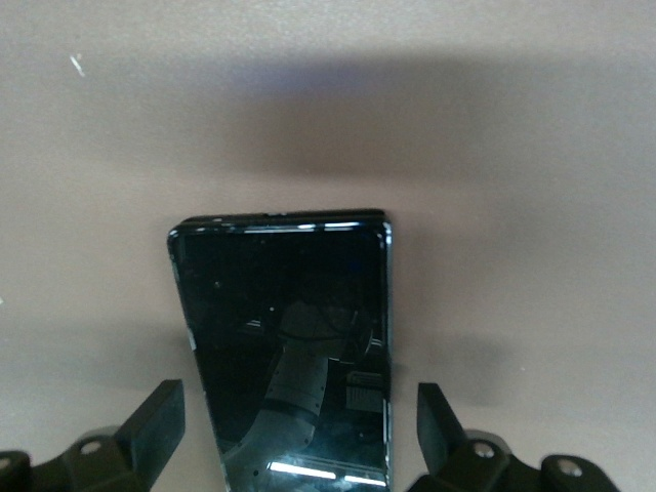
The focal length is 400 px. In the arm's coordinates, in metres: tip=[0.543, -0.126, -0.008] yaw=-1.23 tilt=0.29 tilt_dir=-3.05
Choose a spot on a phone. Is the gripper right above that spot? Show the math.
Phone: pixel (292, 349)
Going straight down, the gripper lands at: (304, 391)
Offset right in the image ≈ -0.001 m
Offset up in the image ≈ 0.032 m
Image right, in the arm's axes = (cos(yaw), sin(yaw)) = (cos(-1.23), sin(-1.23)) = (0.334, -0.942)
Image up, in the arm's axes = (-sin(yaw), cos(yaw)) = (0.942, 0.334)
Move = offset right · image right + offset up · image up = -0.001 · (0.334, -0.942) + 0.032 · (0.942, 0.334) = (0.030, 0.012) m
Goal = tip + move = (0.543, -0.126) + (0.030, 0.012) = (0.573, -0.114) m
Length of the move = √(0.030² + 0.012²) = 0.032 m
Lined up (within 0.02 m)? 0.032 ≥ 0.02, so no
